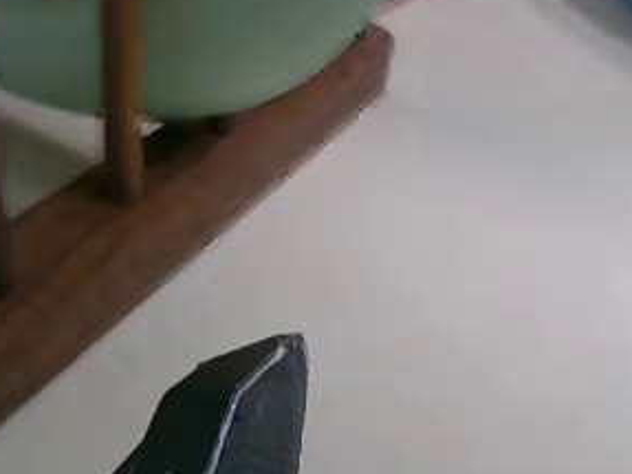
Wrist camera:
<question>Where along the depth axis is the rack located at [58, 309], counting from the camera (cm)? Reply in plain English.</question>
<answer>The range from the camera to the rack located at [58, 309] is 17.7 cm.</answer>
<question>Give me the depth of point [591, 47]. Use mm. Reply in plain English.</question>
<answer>Point [591, 47] is at a depth of 352 mm.</answer>
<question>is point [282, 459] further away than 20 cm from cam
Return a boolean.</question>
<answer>False</answer>
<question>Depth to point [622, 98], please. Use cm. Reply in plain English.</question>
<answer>From the viewpoint of this photo, point [622, 98] is 32.2 cm away.</answer>
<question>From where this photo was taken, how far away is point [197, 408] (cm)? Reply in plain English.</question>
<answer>From the lens, point [197, 408] is about 7.9 cm away.</answer>
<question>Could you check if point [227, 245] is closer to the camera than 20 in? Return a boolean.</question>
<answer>True</answer>
